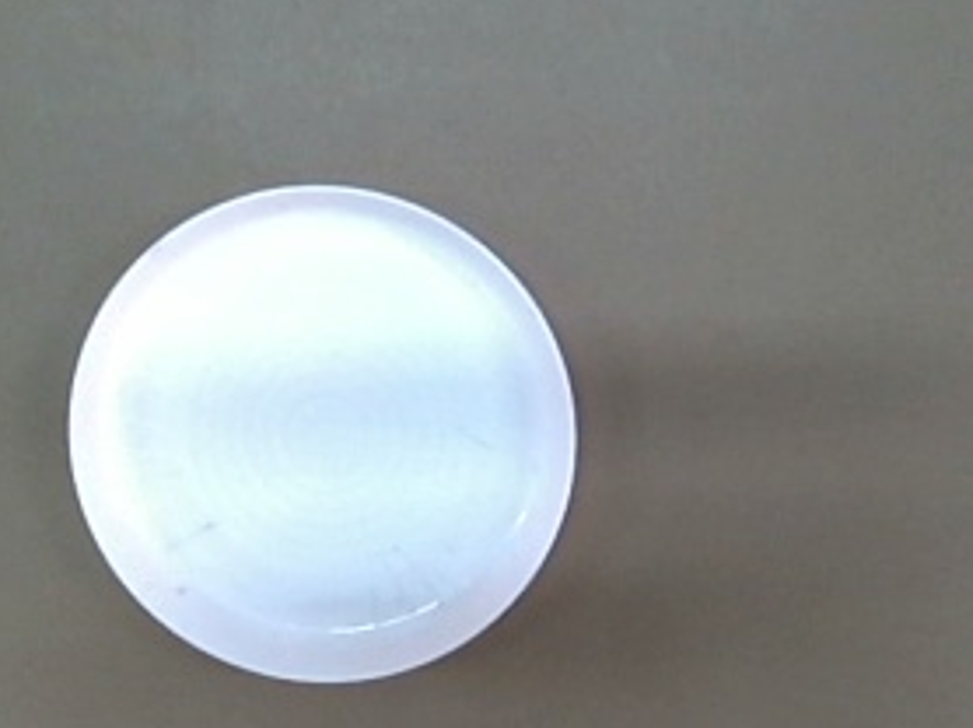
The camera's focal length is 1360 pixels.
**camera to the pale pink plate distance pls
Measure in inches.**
About 20.1 inches.

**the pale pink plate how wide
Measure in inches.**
About 7.3 inches.

